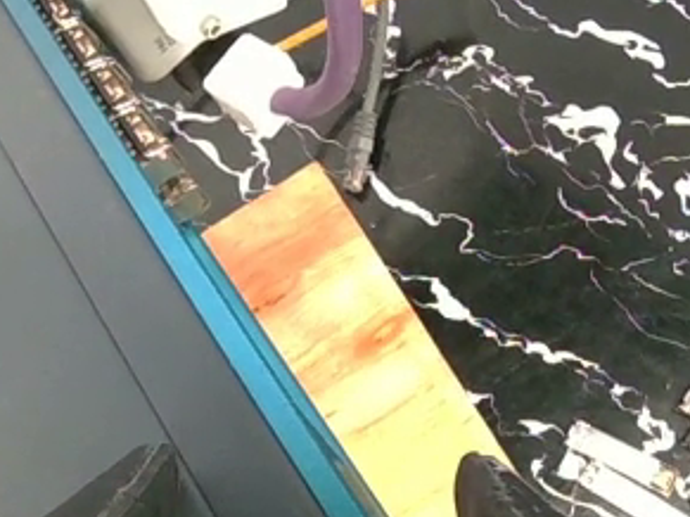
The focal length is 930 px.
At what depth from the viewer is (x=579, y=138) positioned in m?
0.515

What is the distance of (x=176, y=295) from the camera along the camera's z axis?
16.7cm

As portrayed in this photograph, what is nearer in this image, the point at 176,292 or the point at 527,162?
the point at 176,292

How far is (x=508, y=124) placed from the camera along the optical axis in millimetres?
527

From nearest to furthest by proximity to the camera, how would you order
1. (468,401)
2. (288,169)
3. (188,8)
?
(188,8)
(468,401)
(288,169)

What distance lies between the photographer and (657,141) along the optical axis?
50.6 centimetres

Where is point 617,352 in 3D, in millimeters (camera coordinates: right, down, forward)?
(139, 48, 471)

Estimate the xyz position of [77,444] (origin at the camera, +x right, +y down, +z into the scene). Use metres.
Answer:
(-0.048, 0.033, 0.161)

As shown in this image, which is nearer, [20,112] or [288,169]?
[20,112]

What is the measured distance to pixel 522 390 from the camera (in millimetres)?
473

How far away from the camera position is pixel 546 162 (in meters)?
0.514

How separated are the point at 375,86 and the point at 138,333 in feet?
1.305

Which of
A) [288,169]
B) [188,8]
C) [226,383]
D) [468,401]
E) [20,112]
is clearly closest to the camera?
[226,383]

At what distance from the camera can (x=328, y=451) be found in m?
0.158

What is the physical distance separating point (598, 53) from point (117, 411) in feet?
1.426

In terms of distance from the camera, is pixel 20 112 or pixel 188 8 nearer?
pixel 20 112

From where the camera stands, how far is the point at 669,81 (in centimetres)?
51.6

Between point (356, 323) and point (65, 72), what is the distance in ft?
1.050

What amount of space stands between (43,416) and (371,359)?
1.078 feet

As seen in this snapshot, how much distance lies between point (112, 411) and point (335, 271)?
0.347 m

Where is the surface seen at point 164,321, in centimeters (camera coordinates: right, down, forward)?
(-3.2, 1.1, 16.5)

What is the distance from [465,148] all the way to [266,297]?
0.456ft

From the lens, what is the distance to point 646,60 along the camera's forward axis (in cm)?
52.3
